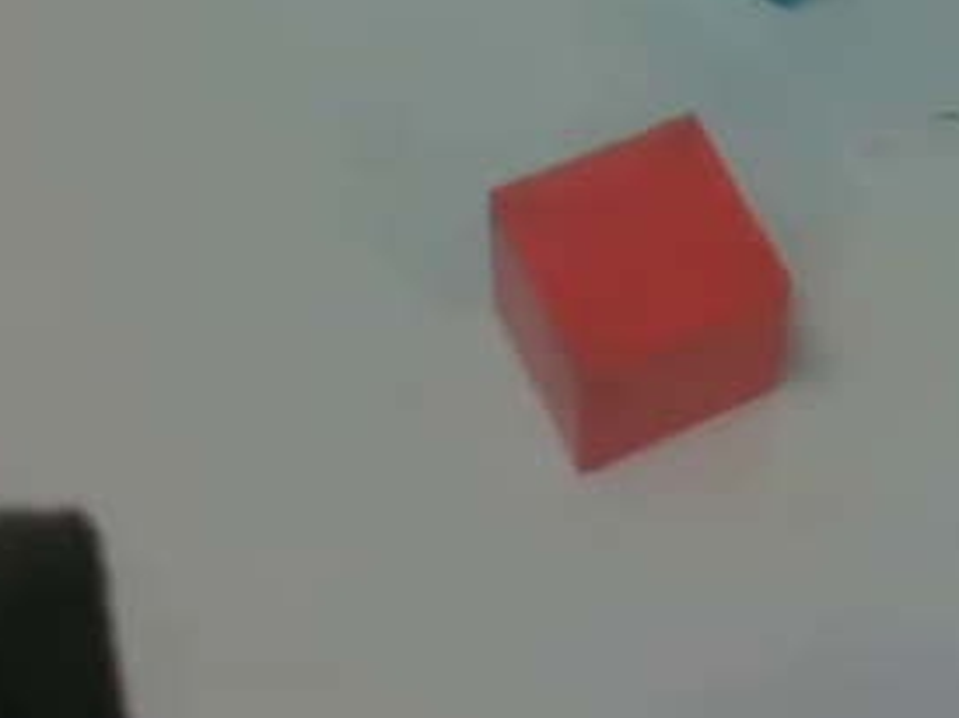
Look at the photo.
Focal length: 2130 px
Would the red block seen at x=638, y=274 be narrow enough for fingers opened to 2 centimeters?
no
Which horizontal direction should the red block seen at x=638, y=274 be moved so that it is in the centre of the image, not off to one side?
left
